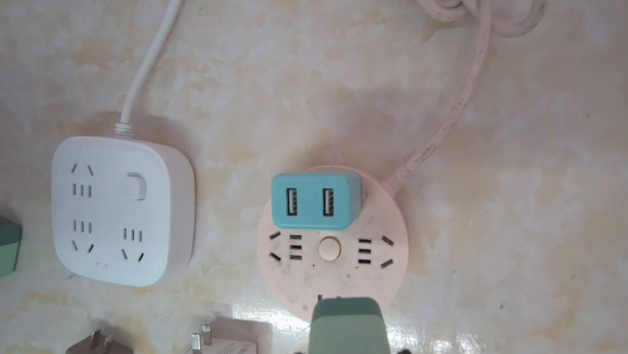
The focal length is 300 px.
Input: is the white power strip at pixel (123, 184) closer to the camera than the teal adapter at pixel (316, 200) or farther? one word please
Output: farther
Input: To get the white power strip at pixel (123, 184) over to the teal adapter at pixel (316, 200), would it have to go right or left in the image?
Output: right
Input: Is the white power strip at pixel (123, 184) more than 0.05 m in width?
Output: Yes
